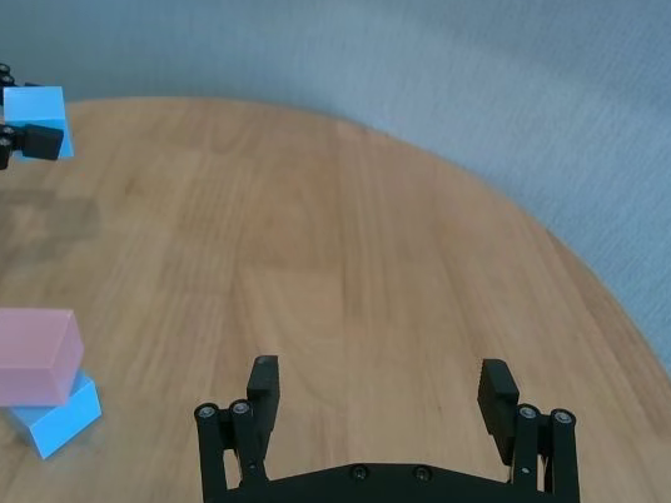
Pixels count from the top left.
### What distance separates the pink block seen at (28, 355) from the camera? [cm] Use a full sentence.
From the viewpoint of this photo, the pink block seen at (28, 355) is 20.0 centimeters away.

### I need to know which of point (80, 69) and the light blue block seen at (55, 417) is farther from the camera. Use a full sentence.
Of the two, point (80, 69) and the light blue block seen at (55, 417), the farther is point (80, 69).

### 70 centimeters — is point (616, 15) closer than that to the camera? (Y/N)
Y

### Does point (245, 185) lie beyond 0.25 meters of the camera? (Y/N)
Y

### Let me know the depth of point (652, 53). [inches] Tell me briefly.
Point (652, 53) is at a depth of 15.1 inches.

